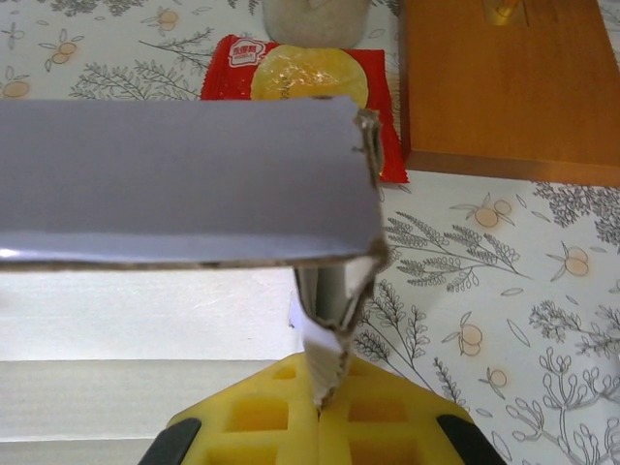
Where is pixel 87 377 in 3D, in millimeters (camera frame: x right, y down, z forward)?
(-91, 59, 152)

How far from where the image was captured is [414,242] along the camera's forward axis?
183mm

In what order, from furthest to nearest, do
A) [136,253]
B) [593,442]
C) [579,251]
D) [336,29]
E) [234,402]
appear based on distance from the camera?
[336,29]
[579,251]
[593,442]
[234,402]
[136,253]

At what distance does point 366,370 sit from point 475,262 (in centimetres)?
12.1

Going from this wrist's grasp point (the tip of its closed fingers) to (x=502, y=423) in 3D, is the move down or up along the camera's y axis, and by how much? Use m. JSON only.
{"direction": "down", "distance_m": 0.043}

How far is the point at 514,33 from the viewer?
0.216 m

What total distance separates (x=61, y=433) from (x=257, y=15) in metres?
0.241

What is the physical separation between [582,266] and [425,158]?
93 millimetres

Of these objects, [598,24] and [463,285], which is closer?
[463,285]

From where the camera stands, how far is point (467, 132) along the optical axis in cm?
18.8

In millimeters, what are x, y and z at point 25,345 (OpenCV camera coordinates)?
(-111, 44, 144)

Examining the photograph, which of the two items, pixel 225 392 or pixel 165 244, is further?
pixel 225 392

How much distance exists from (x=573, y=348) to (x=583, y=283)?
33mm

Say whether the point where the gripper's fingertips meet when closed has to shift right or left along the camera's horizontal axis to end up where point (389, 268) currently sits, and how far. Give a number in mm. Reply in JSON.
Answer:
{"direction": "right", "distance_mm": 35}

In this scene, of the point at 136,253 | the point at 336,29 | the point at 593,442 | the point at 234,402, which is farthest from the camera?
the point at 336,29

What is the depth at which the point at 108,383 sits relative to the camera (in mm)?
151

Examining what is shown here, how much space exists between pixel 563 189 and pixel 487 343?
0.316 feet

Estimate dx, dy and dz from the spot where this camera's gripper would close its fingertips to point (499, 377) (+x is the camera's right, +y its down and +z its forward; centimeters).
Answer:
(7.9, 2.7, 6.8)

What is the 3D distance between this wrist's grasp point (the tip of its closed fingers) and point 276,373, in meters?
0.017

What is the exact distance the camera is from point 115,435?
5.72 inches

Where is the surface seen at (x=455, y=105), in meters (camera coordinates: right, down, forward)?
(0.074, -0.066, 0.194)

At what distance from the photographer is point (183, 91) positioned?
211mm

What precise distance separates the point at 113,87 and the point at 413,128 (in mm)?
166

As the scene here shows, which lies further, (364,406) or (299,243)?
(364,406)

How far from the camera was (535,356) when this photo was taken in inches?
6.50

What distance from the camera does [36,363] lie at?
0.501ft

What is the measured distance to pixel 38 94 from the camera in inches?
8.09
